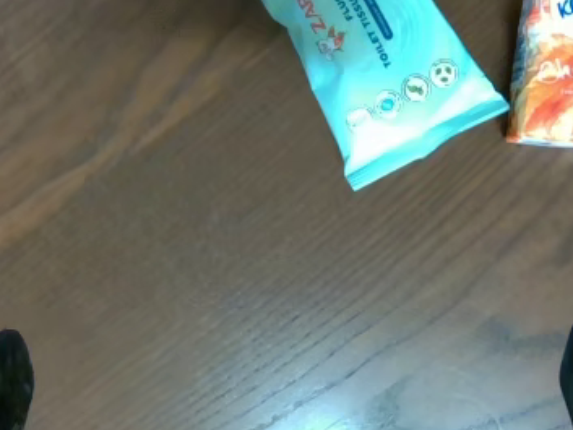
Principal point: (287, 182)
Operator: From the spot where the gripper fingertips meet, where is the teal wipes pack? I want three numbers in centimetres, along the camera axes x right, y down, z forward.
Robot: (5.5, -8.0, 15.7)
